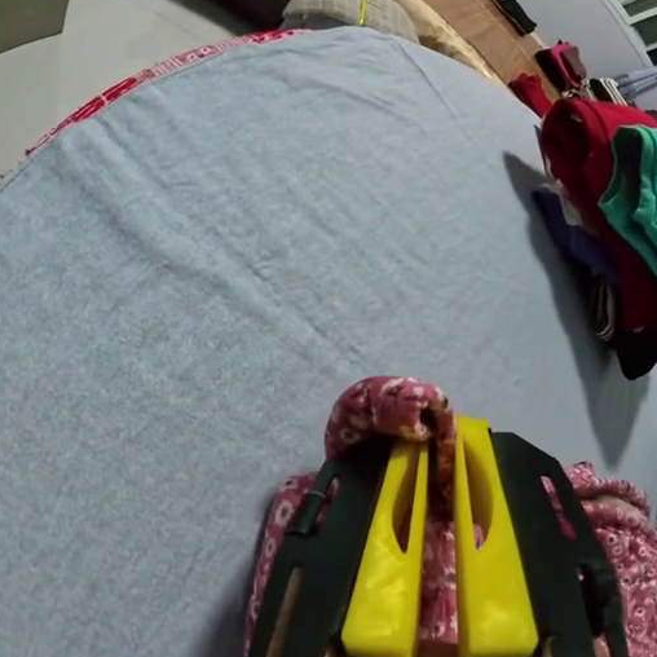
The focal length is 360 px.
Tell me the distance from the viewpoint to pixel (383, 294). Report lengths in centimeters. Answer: Roughly 25.2 cm.
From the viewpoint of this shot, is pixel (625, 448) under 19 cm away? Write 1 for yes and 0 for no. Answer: 0
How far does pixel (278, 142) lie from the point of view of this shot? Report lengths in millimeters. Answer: I'd say 243 mm.
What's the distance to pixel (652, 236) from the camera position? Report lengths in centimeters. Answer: Pixel (652, 236) sits about 30.9 cm away.
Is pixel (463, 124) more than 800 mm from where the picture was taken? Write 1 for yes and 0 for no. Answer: 0
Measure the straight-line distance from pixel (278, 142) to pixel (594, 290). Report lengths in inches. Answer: Somewhere around 17.1 in.
